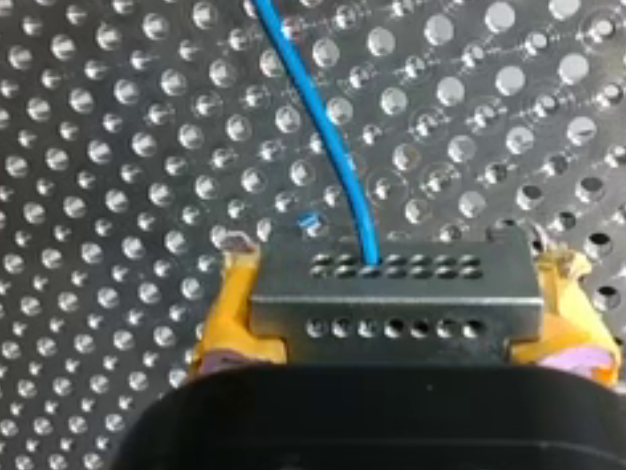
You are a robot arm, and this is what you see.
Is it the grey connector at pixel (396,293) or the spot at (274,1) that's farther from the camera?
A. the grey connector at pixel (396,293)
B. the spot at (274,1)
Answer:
B. the spot at (274,1)
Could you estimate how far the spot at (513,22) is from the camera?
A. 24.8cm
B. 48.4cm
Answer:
A. 24.8cm
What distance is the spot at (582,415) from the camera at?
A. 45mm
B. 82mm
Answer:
B. 82mm
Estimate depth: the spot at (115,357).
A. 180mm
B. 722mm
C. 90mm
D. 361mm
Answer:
D. 361mm
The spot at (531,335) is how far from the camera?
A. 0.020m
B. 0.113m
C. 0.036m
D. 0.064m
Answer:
B. 0.113m
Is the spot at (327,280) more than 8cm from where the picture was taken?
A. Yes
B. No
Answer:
A. Yes
